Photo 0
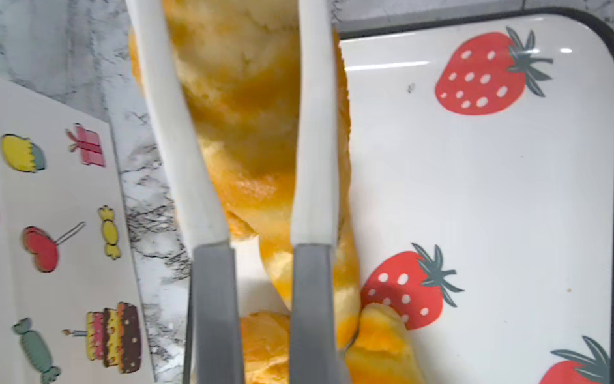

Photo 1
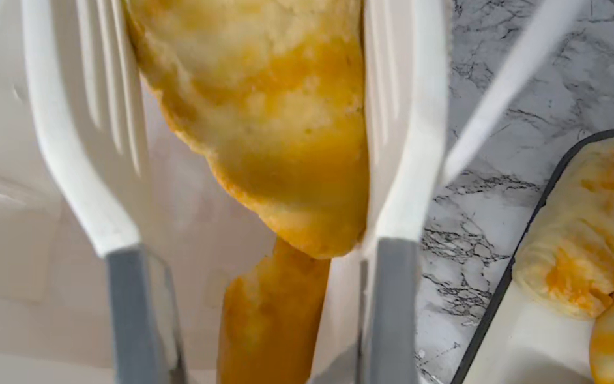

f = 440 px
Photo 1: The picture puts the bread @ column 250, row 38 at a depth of 10 centimetres.
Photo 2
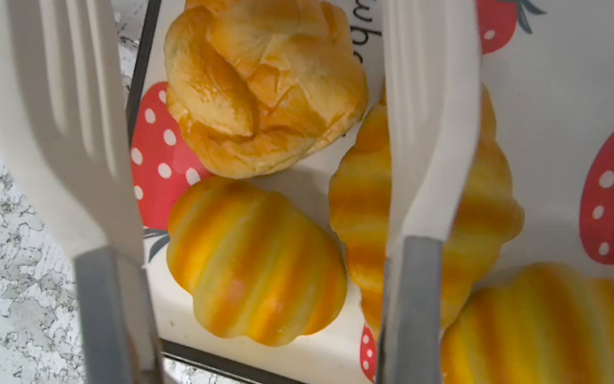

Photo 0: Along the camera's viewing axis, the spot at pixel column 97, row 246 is 32 centimetres out.
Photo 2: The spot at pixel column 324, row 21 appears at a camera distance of 20 centimetres.
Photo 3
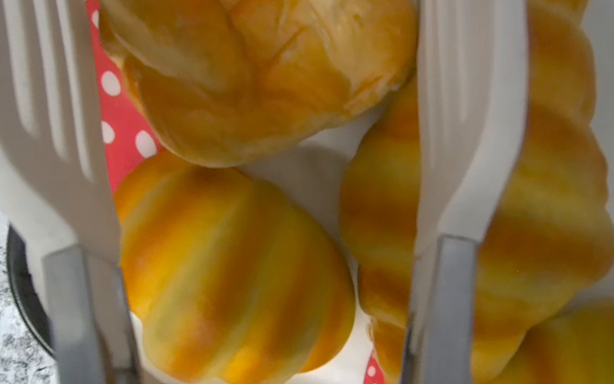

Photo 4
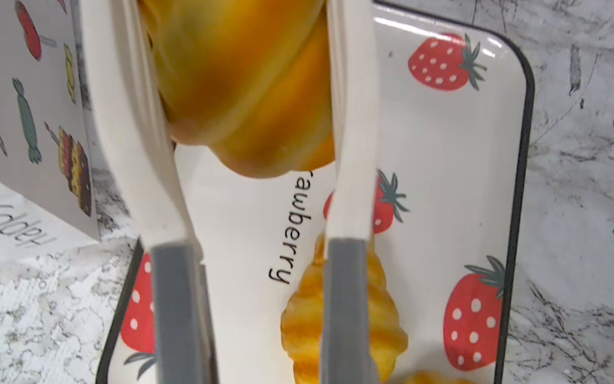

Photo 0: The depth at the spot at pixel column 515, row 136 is 28 centimetres.
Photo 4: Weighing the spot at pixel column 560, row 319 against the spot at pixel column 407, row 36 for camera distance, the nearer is the spot at pixel column 560, row 319.
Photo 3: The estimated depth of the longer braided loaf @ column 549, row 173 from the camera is 12 centimetres.
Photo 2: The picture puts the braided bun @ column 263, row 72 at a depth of 19 centimetres.
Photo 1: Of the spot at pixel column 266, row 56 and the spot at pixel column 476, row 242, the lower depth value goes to the spot at pixel column 266, row 56.
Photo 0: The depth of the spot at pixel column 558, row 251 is 26 centimetres.
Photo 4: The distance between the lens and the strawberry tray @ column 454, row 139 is 37 centimetres.
